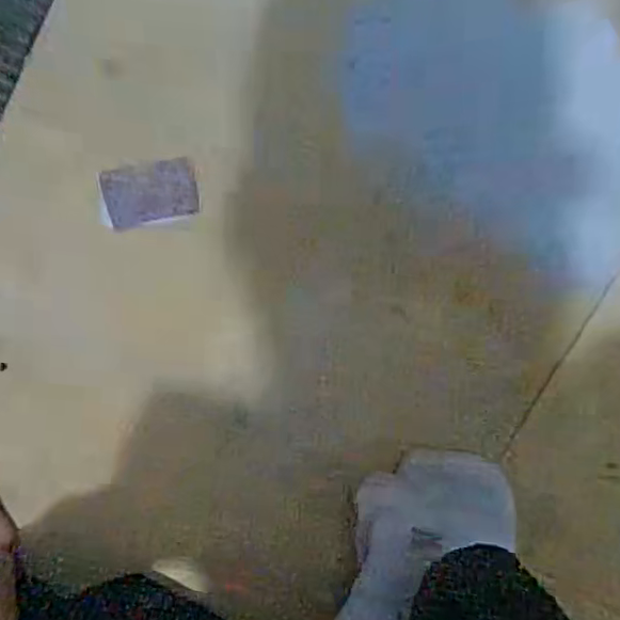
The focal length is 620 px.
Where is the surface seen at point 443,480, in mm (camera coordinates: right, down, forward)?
(116, 151, 536)

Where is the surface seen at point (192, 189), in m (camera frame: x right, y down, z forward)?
(-0.101, -0.100, 0.532)

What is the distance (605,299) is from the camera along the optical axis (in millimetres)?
534

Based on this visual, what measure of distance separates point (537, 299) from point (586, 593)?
0.263m

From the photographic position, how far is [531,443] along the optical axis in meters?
0.542

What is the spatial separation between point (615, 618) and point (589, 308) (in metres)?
0.274

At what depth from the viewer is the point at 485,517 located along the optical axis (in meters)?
0.528

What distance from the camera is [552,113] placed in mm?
543

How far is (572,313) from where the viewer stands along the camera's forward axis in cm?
54.0

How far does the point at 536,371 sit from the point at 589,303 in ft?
0.227

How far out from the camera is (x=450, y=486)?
0.534 meters

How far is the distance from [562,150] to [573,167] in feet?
0.052

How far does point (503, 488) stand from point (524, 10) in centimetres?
38.6

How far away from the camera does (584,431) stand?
1.800ft

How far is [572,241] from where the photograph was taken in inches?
21.46

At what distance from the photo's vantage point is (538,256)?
555 mm

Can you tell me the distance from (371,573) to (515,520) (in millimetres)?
137

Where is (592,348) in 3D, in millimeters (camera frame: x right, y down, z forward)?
(235, 35, 539)
